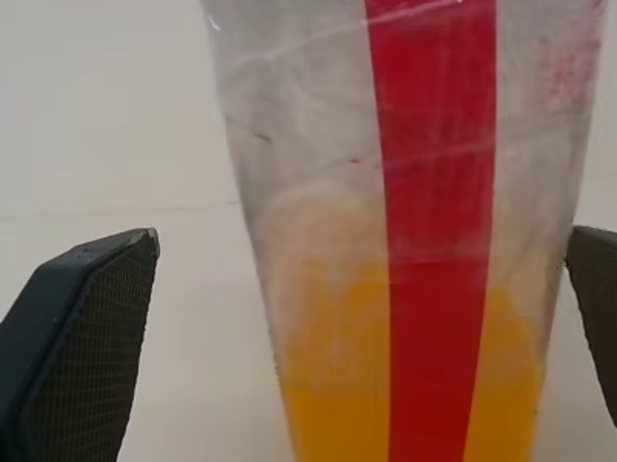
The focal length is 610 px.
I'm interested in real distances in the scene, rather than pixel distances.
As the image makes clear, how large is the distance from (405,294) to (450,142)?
0.024 metres

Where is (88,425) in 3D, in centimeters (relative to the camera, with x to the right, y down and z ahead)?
(-2.5, 2.2, 7.0)

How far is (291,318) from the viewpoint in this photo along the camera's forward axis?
90 millimetres

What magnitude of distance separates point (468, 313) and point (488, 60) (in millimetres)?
33

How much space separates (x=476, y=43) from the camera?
0.063m

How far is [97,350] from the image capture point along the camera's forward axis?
7.4 cm

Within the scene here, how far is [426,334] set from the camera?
0.081 metres

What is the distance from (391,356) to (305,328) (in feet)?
0.043

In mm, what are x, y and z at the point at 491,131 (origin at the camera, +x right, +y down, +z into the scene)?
(20, -11, 64)

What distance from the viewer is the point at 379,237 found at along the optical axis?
0.079 metres

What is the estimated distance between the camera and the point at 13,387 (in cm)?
6.0

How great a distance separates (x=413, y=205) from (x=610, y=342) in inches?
1.41

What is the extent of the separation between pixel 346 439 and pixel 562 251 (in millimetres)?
48

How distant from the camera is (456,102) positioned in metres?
0.062

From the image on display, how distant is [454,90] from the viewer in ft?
0.203

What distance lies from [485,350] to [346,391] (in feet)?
0.067

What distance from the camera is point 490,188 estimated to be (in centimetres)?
6.5

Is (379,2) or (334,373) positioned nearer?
(379,2)

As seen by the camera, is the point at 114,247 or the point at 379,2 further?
the point at 114,247

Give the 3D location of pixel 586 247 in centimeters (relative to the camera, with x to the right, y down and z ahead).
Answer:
(4.2, 0.2, 9.2)
